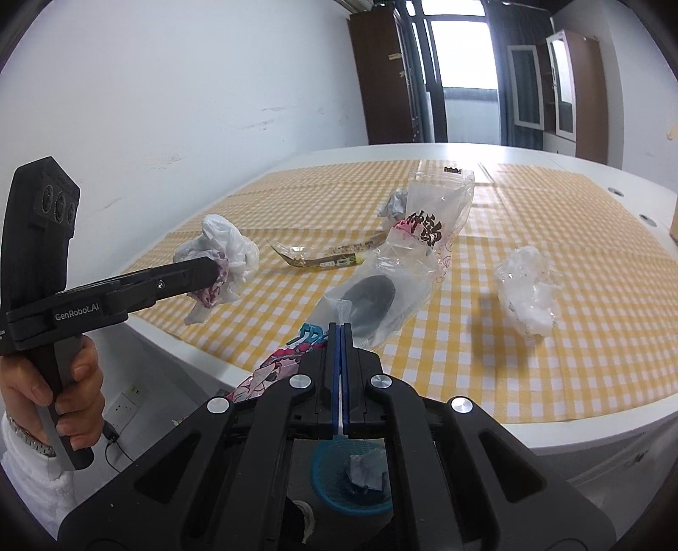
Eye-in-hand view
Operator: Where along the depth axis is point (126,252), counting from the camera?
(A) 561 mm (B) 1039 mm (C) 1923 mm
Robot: (A)
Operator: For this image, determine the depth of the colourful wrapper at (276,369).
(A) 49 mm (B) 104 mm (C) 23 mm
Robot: (B)
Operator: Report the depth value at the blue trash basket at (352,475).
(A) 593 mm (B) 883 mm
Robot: (A)
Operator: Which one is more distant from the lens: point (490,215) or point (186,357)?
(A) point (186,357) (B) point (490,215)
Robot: (B)
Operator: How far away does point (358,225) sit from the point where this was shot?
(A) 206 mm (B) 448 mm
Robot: (B)
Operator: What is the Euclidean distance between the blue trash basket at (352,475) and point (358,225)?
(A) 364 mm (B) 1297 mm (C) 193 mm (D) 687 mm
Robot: (D)
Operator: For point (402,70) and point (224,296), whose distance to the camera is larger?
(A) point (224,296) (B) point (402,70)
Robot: (B)
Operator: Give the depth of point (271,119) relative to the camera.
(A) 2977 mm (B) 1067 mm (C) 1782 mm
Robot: (B)
